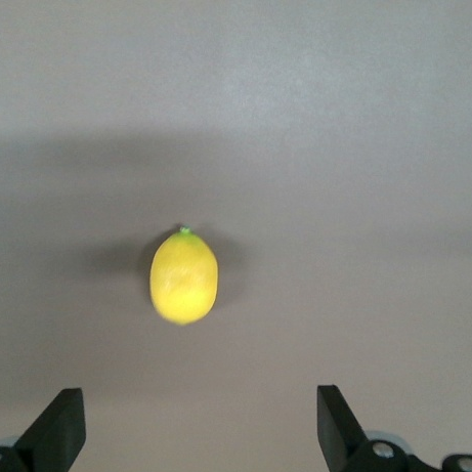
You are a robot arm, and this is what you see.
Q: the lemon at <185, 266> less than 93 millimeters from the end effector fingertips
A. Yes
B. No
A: B. No
